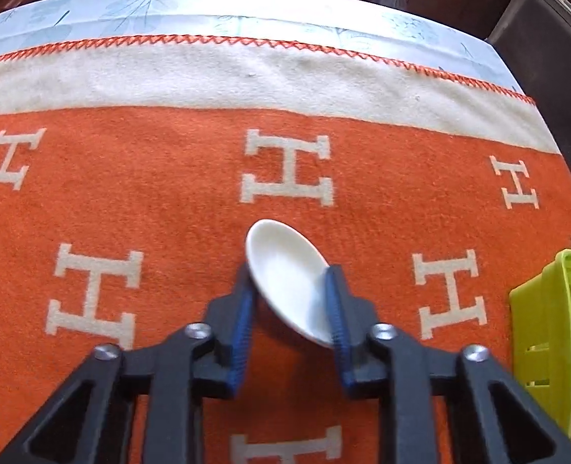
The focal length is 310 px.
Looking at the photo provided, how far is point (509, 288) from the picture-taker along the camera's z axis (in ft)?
0.497

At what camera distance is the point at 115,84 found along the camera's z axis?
0.531 feet

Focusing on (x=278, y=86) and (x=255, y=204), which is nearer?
(x=255, y=204)

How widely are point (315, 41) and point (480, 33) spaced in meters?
0.832

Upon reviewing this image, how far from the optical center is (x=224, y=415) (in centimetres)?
11.0

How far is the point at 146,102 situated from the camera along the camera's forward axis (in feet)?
0.522

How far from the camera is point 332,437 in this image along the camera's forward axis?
11.2 centimetres

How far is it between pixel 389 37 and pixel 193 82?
0.185m

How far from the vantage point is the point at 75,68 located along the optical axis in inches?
6.40

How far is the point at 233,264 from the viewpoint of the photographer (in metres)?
0.134

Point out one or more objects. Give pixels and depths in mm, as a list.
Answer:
- green basket [548, 290]: 116 mm
- orange cloth [149, 184]: 141 mm
- white ceramic spoon [287, 280]: 115 mm

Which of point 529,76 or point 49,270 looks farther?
point 529,76

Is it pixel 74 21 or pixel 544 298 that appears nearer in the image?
pixel 544 298

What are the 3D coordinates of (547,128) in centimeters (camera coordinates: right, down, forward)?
(28.3, -9.9, 23.2)

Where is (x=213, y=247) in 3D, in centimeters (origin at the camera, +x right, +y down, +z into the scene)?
(-3.2, 0.7, 13.6)

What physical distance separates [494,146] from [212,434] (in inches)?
10.14

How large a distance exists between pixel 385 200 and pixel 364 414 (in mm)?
108

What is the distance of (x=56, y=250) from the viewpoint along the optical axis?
0.120 m
